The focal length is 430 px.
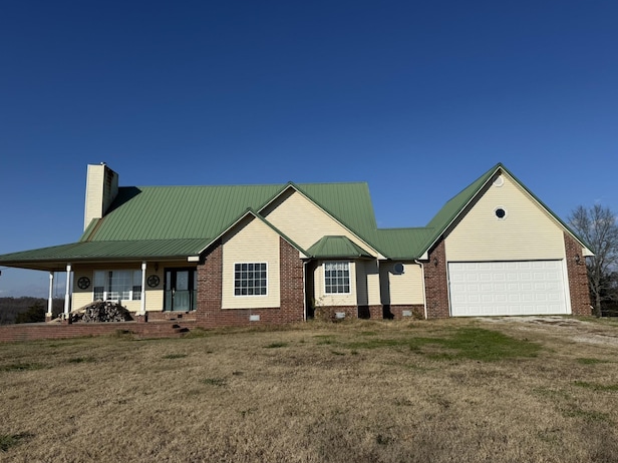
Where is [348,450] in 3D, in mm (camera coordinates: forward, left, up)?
(4497, -415, -2295)

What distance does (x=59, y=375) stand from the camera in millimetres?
8524

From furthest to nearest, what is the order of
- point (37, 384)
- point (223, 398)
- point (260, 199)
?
1. point (260, 199)
2. point (37, 384)
3. point (223, 398)

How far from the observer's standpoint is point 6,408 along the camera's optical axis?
6.22 meters

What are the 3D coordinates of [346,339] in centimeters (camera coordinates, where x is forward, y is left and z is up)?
(1358, -119, -341)

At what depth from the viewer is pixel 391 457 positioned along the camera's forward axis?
14.1ft

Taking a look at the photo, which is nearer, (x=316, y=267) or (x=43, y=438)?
(x=43, y=438)

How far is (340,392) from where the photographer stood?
6710mm

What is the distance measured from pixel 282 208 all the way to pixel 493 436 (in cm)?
1829

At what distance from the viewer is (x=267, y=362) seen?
946 centimetres

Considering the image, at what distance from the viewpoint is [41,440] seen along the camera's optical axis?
488 cm

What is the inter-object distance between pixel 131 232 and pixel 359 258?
12.7 metres

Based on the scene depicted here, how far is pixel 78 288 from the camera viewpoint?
2214 centimetres

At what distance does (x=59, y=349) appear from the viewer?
1300cm

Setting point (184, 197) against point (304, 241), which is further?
point (184, 197)

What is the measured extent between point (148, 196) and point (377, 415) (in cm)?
2382

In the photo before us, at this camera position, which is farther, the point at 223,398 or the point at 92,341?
the point at 92,341

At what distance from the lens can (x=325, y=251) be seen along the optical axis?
20.2 m

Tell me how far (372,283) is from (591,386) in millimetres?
14292

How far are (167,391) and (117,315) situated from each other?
14669 mm

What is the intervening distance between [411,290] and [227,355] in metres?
13.4

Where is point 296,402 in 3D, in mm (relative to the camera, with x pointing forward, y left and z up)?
(6177, 180, -2456)

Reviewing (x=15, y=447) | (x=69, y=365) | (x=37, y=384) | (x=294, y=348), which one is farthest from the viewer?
(x=294, y=348)
